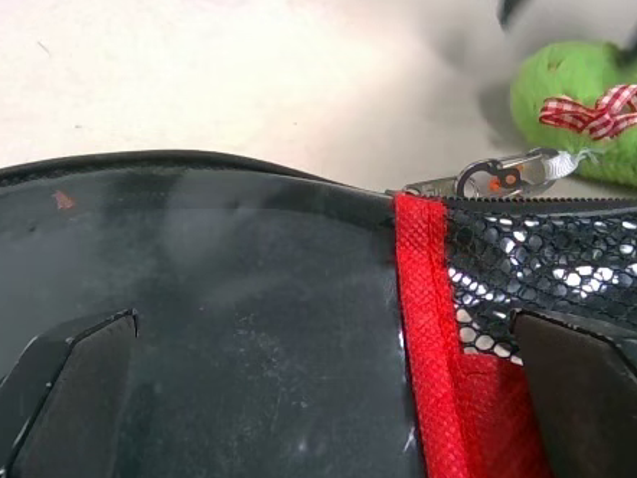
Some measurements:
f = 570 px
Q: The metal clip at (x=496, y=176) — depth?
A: 17.3 centimeters
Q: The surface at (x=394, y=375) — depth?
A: 10.6 centimeters
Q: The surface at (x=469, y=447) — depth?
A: 9.8 centimeters
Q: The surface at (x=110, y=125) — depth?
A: 19.7 centimeters
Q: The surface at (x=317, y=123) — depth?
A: 20.4 centimeters
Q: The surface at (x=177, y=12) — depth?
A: 24.0 centimeters
